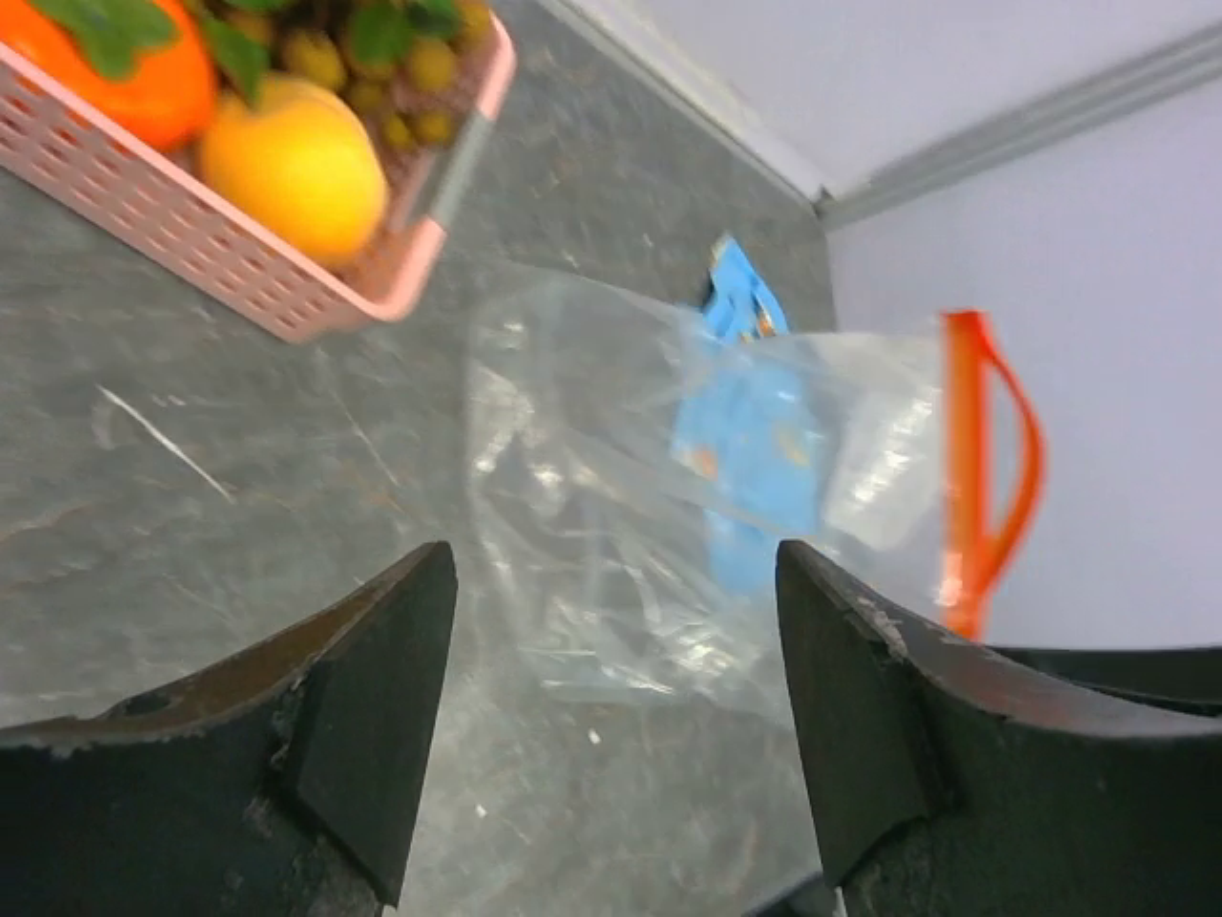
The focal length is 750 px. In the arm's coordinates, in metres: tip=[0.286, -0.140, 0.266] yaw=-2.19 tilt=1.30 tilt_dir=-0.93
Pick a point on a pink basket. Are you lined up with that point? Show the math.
Pink basket: at (69, 151)
Where the gripper would land if lowered straight down: (158, 619)
Offset right in the picture: about -0.072 m
Offset up in the picture: about 0.163 m
Picture right, in the arm's axes = (cos(yaw), sin(yaw)) = (cos(-2.19), sin(-2.19)) = (-0.580, -0.814)
Picture up, in the arm's axes = (-sin(yaw), cos(yaw)) = (0.814, -0.580)
Move = offset right * picture right + offset up * picture up = -0.072 * (-0.580, -0.814) + 0.163 * (0.814, -0.580) = (0.174, -0.036) m
New position = tip + move = (0.286, -0.140) + (0.174, -0.036) = (0.460, -0.176) m
Length of the move = sqrt(0.174^2 + (-0.036)^2) = 0.178 m
Lined up (within 0.02 m)? 0.178 >= 0.02, so no
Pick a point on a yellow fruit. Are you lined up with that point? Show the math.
Yellow fruit: at (291, 161)
Where the gripper would land if lowered straight down: (158, 619)
Offset right in the picture: about -0.003 m
Offset up in the picture: about 0.186 m
Picture right, in the arm's axes = (cos(yaw), sin(yaw)) = (cos(-2.19), sin(-2.19)) = (-0.580, -0.814)
Picture up, in the arm's axes = (-sin(yaw), cos(yaw)) = (0.814, -0.580)
Move = offset right * picture right + offset up * picture up = -0.003 * (-0.580, -0.814) + 0.186 * (0.814, -0.580) = (0.153, -0.105) m
New position = tip + move = (0.286, -0.140) + (0.153, -0.105) = (0.439, -0.245) m
Length of the move = sqrt(0.153^2 + (-0.105)^2) = 0.186 m
Lined up (within 0.02 m)? 0.186 >= 0.02, so no
